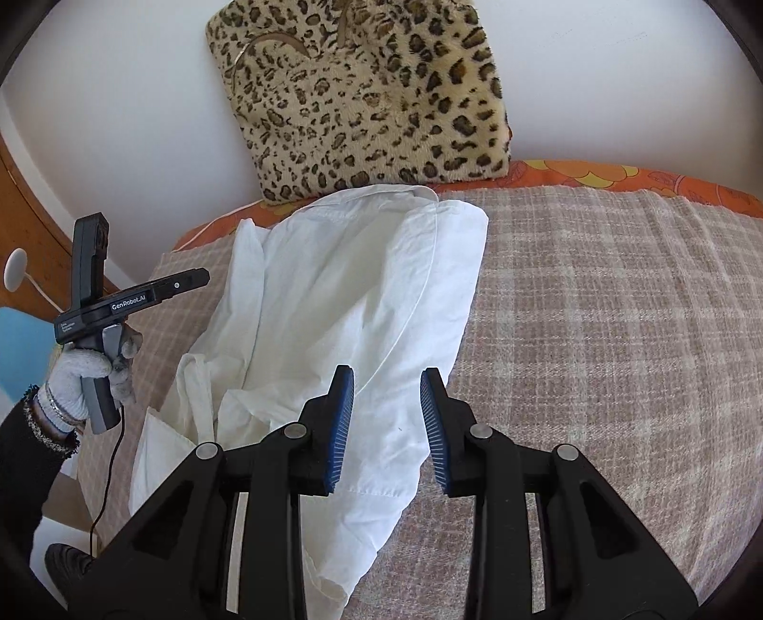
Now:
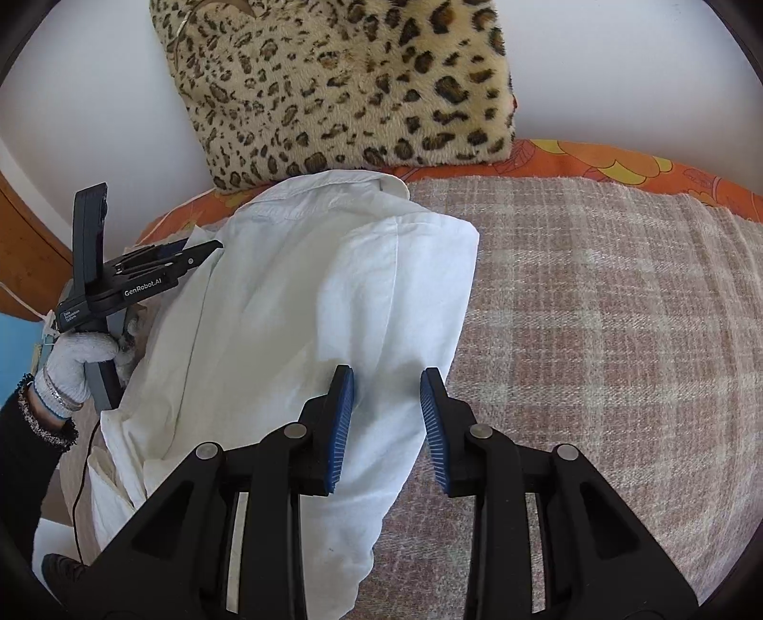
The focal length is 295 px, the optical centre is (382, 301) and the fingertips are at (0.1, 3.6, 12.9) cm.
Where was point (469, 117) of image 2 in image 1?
[477, 145]
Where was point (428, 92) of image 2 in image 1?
[447, 127]
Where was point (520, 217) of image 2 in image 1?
[515, 213]
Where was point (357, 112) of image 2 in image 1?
[394, 141]
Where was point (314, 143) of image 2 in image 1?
[359, 164]
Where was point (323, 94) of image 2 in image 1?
[367, 126]
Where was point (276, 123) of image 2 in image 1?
[326, 146]
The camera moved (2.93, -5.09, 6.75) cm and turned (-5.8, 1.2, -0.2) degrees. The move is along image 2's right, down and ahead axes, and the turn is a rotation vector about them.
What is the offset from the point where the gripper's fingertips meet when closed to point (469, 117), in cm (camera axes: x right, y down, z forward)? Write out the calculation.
Same point in image 1: (477, 145)
Lens distortion: too large to triangulate
Depth ≈ 18.2 cm
Right of the camera ≈ 6.5 cm
Down from the camera ≈ -13.8 cm
From the fingertips = (right, down, depth) - fingertips = (6.5, -13.8, 18.2) - (0.1, 3.6, 12.9) = (6.4, -17.4, 5.3) cm
Is that point where the fingertips would close? no
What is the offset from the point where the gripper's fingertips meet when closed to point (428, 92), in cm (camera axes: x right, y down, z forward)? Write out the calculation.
Same point in image 1: (447, 127)
Lens distortion: too large to triangulate
Depth ≈ 17.8 cm
Right of the camera ≈ 3.4 cm
Down from the camera ≈ -15.7 cm
From the fingertips = (right, down, depth) - fingertips = (3.4, -15.7, 17.8) - (0.1, 3.6, 12.9) = (3.3, -19.3, 4.9) cm
Is that point where the fingertips would close? no
